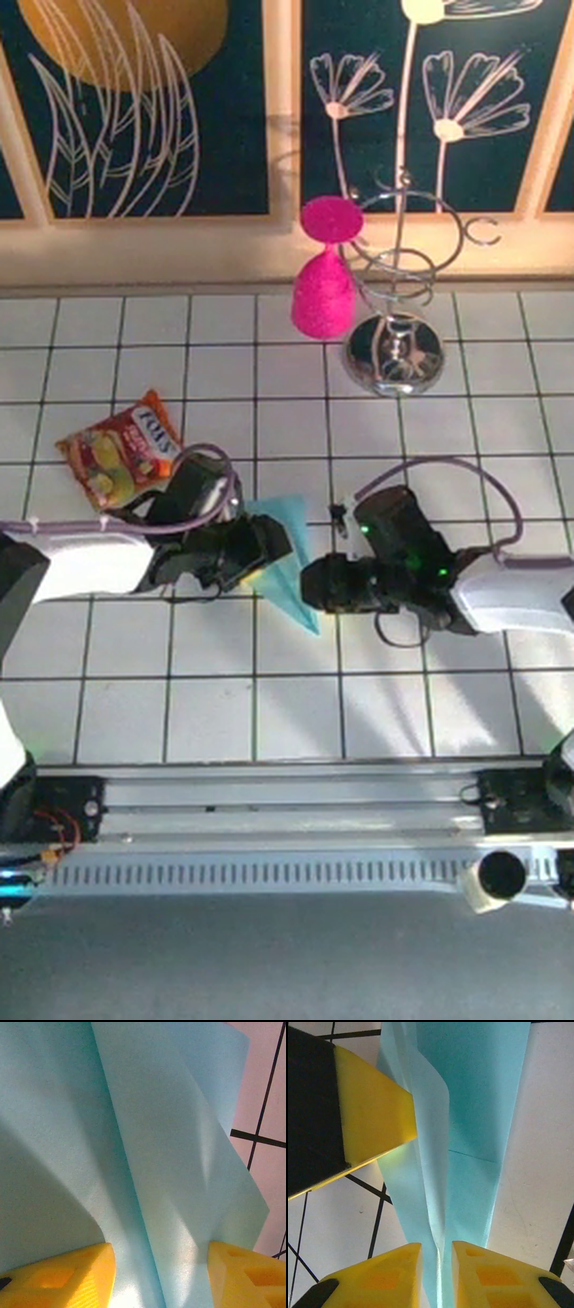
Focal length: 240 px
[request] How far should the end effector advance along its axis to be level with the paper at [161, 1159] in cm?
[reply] Approximately 1.0 cm
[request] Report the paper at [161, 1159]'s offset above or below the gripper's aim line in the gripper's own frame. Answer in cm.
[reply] Up by 3.6 cm
